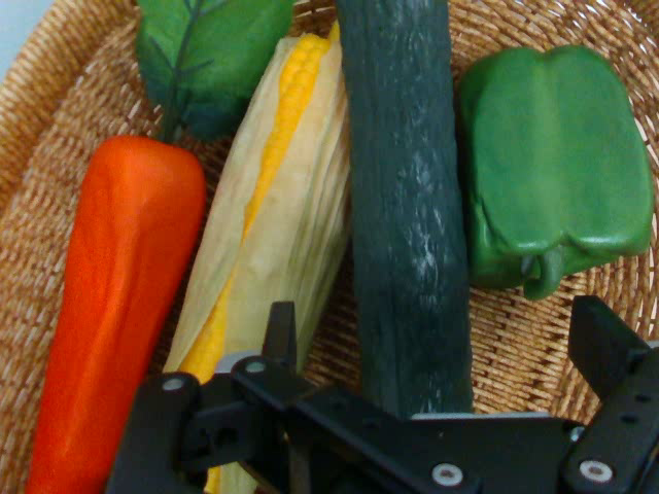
Which of the spot at pixel 218,386 and the cucumber at 407,206 is at the front, depth-wise?

the spot at pixel 218,386

Guess how far the spot at pixel 407,296 is from the lens. I need it in metres.

0.194 m

What's the distance to the spot at pixel 597,311 from the camera position? I need it in metres.

0.170 m

is the spot at pixel 535,228 further away than 0.3 m from cam
Write 1 for yes and 0 for no.

0

Please tell me the depth of the spot at pixel 158,278 as seen from the camera. I need it in metres.

0.223 m

What depth would a depth sensor at the camera report for the spot at pixel 533,39? I need it in metres.

0.251 m

Say the depth of the spot at pixel 310,415. I need it in metres.

0.112 m

